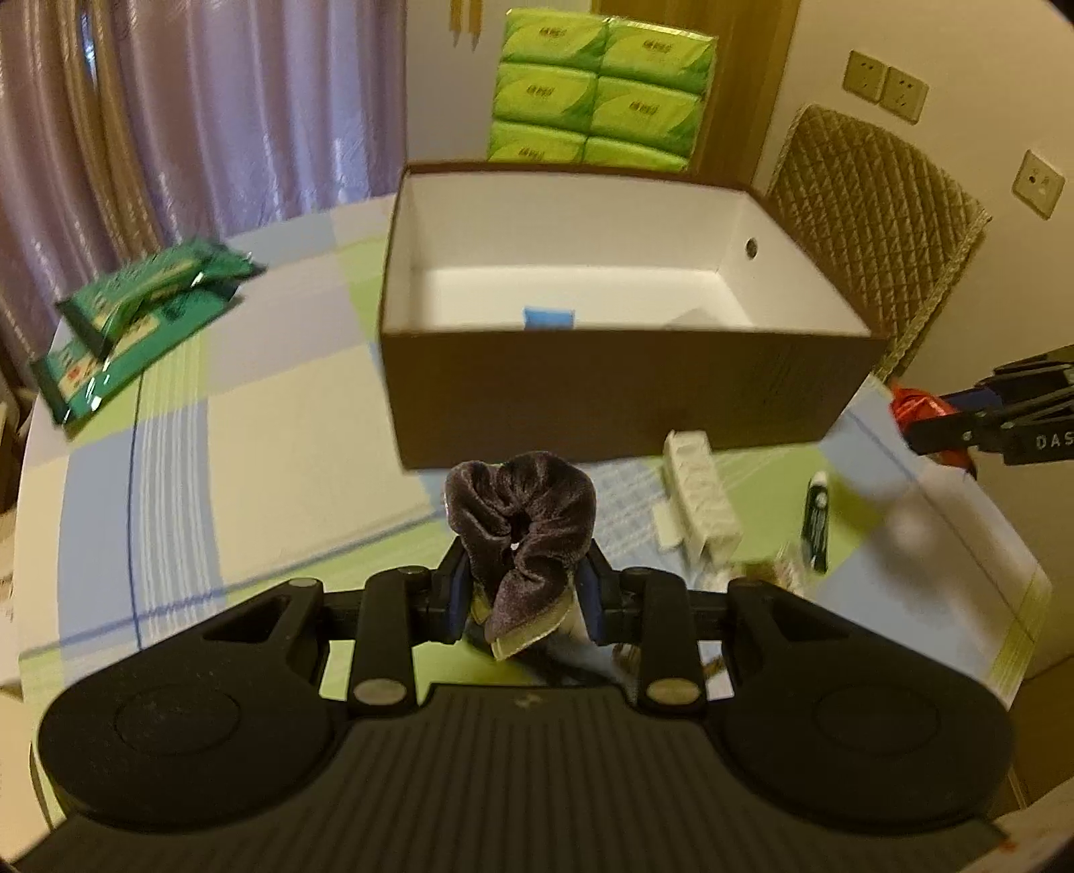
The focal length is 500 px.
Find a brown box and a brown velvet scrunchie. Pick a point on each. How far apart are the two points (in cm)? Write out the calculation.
Brown box: at (751, 374), depth ≈ 28.7 cm
Brown velvet scrunchie: at (535, 504), depth ≈ 13.8 cm
Offset in the image plane ≈ 14.6 cm
Depth offset = 28.7 - 13.8 = 14.9 cm
Total distance = √(offset in the image plane² + depth offset²) = √(14.6² + 14.9²) = 20.9 cm
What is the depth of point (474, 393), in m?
0.27
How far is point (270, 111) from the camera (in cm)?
97.7
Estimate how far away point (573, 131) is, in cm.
54.0
